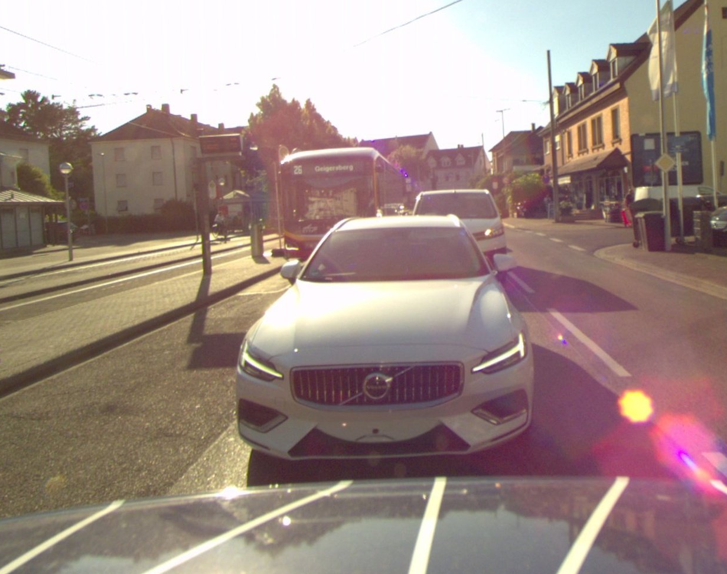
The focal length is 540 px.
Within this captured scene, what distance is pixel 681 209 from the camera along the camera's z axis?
14118 millimetres

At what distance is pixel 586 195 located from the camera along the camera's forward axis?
32822 mm

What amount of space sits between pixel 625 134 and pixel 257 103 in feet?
134

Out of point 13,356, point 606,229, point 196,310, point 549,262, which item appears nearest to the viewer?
point 13,356

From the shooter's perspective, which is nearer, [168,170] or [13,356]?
[13,356]

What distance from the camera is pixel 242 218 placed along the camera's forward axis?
141ft

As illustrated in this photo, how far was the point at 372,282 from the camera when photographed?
528cm

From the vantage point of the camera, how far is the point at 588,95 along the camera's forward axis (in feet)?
110

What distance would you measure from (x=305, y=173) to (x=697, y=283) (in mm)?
9640

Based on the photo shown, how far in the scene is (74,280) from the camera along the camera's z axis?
15668 mm

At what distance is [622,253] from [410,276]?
11.2 metres

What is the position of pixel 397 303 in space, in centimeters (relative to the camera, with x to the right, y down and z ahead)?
(29, 10, 399)

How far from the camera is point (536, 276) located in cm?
1163

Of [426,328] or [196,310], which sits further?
[196,310]

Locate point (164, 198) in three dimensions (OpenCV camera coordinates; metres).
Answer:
(-21.18, -10.10, 62.19)

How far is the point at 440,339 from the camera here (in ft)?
10.7

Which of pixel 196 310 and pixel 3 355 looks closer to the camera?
pixel 3 355

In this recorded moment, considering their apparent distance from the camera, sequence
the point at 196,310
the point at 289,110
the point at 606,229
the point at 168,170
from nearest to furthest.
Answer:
the point at 196,310 < the point at 606,229 < the point at 289,110 < the point at 168,170

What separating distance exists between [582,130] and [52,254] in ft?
108

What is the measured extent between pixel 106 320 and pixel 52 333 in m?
0.78

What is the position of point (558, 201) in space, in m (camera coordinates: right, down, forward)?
(14.30, -6.17, 36.80)

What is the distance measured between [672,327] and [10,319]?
1101cm

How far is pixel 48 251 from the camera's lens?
32.1 meters
